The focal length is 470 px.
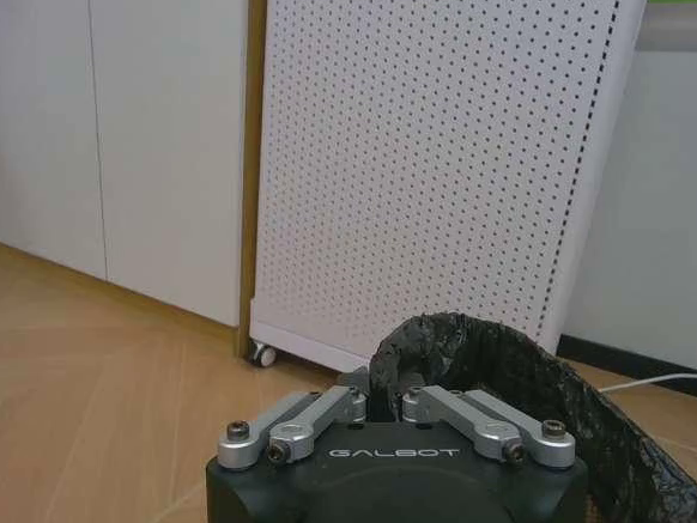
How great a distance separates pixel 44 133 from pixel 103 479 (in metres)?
0.86

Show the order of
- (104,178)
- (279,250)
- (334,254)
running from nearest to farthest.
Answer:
1. (334,254)
2. (279,250)
3. (104,178)

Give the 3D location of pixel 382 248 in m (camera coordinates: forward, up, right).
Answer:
(0.776, 0.021, 0.056)

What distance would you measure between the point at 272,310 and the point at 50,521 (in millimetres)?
469

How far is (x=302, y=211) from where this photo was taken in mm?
840

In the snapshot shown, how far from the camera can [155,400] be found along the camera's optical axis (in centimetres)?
82.4

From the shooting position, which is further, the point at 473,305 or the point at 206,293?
the point at 206,293

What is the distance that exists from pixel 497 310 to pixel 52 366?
0.83 metres

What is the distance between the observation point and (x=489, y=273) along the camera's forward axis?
0.70 meters

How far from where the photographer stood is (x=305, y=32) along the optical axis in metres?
0.77

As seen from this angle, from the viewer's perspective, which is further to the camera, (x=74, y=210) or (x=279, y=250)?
(x=74, y=210)

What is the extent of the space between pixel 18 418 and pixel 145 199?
0.47 metres

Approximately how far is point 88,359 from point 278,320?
0.39 meters

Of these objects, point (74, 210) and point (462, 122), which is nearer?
point (462, 122)

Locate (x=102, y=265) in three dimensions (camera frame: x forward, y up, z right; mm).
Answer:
(1129, -9, -587)

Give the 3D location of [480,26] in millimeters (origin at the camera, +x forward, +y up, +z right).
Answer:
(636, 316, 178)

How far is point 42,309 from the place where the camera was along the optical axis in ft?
3.69

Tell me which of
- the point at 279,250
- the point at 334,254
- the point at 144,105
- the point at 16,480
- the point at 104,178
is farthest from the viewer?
the point at 104,178

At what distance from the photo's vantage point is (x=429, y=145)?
0.70m

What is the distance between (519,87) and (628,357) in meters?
0.76

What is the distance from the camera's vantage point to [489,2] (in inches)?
24.57

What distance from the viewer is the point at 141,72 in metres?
0.94

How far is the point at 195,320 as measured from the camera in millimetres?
1054
